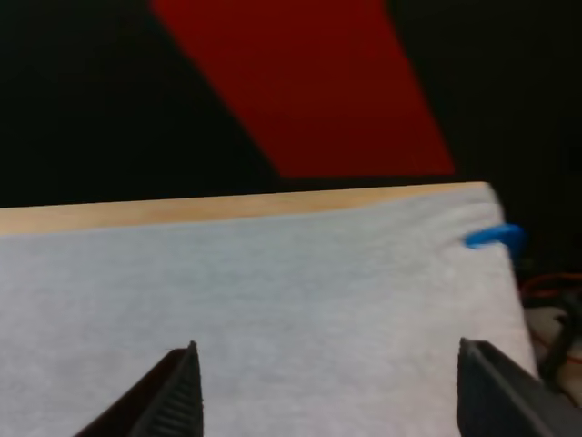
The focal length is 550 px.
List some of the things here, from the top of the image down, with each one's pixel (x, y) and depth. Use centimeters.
blue plastic clip: [513, 237], 54.5 cm
white cloth: [353, 322], 50.9 cm

